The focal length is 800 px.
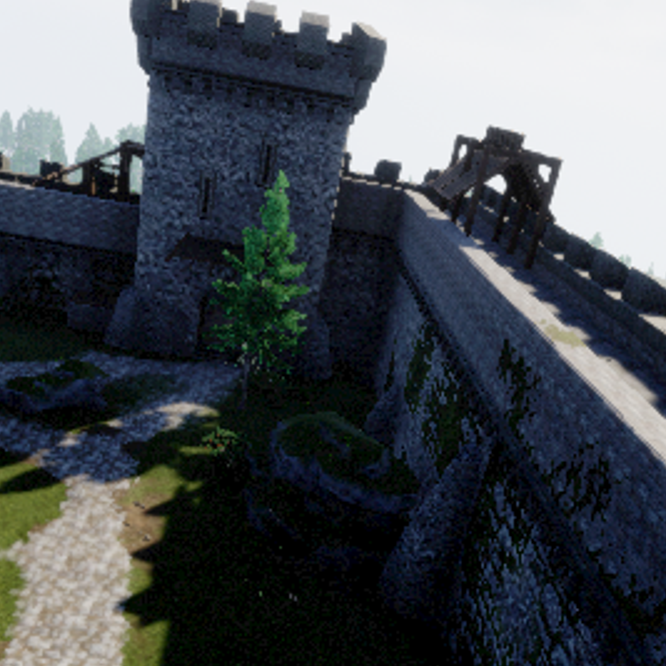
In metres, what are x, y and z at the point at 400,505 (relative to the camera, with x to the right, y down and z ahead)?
(2.42, 6.21, 27.85)

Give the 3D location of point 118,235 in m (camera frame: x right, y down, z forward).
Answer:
(-12.01, -5.10, 46.25)

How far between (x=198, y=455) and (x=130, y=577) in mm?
9175

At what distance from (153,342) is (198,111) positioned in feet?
39.3

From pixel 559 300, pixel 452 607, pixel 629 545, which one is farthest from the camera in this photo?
pixel 559 300

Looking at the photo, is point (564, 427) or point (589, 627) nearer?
point (589, 627)

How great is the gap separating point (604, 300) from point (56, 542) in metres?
19.0

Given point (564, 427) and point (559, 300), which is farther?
point (559, 300)

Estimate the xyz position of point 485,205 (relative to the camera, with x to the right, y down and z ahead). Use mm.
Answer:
(8159, -6430, 45036)

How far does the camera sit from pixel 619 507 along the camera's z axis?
13.4 meters

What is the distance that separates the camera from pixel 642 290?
24.0 m

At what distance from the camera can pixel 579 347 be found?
60.3ft

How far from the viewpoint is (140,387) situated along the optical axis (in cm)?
3858

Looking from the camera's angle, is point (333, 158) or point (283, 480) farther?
point (333, 158)

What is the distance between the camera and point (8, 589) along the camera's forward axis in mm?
21683

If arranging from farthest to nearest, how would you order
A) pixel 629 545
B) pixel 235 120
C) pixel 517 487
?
pixel 235 120 → pixel 517 487 → pixel 629 545

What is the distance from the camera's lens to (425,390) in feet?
108

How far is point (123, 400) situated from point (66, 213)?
14.2m

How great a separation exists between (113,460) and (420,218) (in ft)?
59.0

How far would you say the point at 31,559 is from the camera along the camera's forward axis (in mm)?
23337

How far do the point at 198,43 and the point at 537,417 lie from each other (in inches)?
1136

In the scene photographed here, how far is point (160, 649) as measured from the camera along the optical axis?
20.6 m

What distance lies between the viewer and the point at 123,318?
144ft
